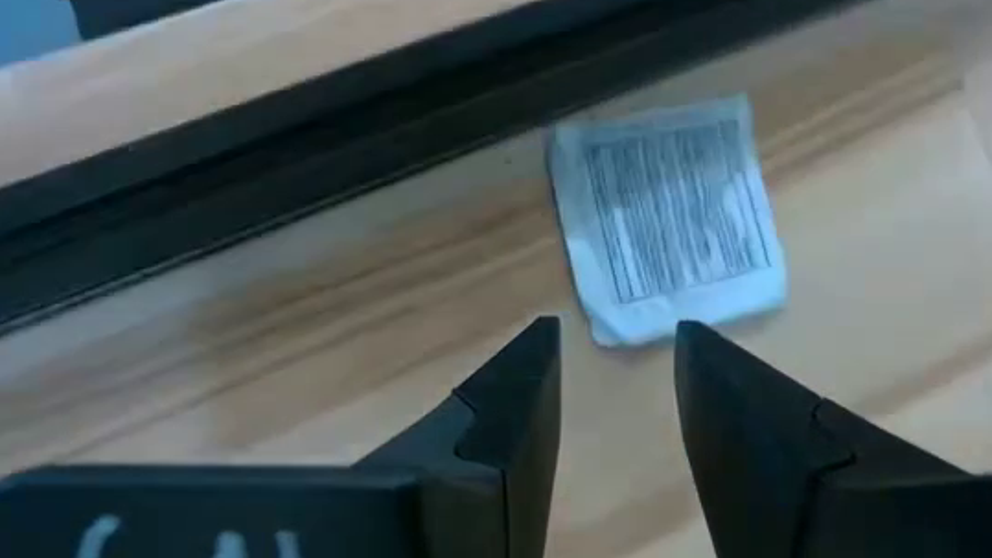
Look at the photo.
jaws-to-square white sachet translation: 0.5in to the right / 0.4in up / 1.1in forward.
